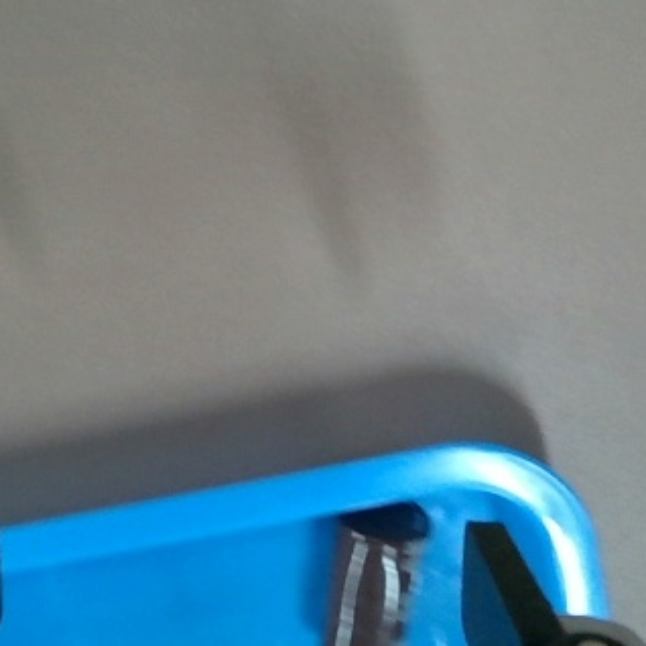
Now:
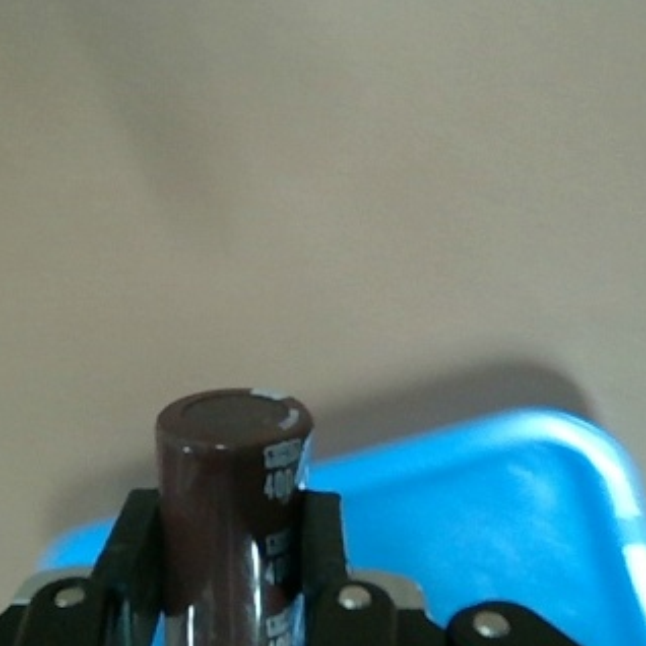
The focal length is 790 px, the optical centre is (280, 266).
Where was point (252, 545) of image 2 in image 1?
moved
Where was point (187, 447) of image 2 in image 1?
moved
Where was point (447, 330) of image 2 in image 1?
[352, 317]
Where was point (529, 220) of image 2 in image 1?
[476, 171]
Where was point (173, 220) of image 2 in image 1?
out of view
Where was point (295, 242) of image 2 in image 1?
[143, 179]
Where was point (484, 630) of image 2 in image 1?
on the gripper
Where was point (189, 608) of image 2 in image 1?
moved
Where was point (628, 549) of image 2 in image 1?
hidden
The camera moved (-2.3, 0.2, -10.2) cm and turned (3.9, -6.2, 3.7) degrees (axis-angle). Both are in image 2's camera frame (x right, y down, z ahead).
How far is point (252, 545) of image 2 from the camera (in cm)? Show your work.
In image 1: it moved, so can't triangulate
Estimated depth ≈ 14.3 cm
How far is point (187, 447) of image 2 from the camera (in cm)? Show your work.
In image 1: it moved, so can't triangulate
Estimated depth ≈ 14.1 cm
